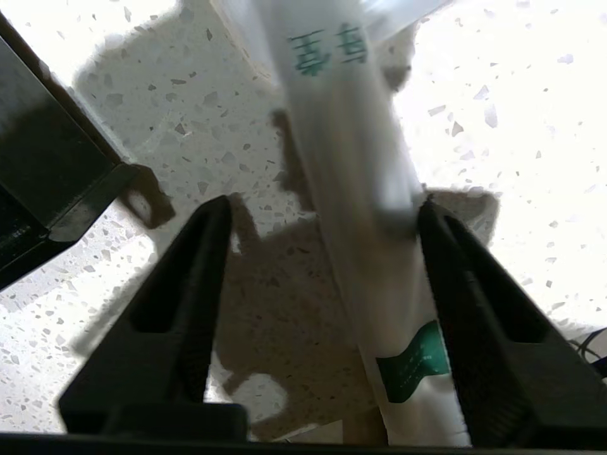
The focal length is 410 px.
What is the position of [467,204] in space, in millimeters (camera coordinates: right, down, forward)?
(52, -7, 132)

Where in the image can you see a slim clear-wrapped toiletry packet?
(355, 157)

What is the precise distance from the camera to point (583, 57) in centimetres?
11.1

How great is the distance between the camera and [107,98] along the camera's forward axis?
12.1cm

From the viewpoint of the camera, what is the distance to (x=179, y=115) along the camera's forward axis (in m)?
0.123

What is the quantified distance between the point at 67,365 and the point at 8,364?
0.028 meters

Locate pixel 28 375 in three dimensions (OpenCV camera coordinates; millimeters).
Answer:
(-123, 67, 179)

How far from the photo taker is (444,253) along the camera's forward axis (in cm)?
10.9

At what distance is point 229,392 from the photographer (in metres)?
0.178

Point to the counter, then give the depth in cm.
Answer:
(550, 126), 11.9 cm

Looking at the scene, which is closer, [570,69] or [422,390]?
[570,69]

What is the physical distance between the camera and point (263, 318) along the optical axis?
0.517 feet

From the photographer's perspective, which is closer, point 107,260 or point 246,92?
point 246,92

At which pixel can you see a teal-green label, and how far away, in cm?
[414,370], 15.0 cm

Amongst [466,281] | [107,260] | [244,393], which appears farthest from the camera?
[244,393]

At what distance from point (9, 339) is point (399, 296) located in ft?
0.531

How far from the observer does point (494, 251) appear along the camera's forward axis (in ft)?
0.457

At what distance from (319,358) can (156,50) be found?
12.4 centimetres

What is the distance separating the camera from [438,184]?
129mm

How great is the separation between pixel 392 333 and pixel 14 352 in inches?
6.28
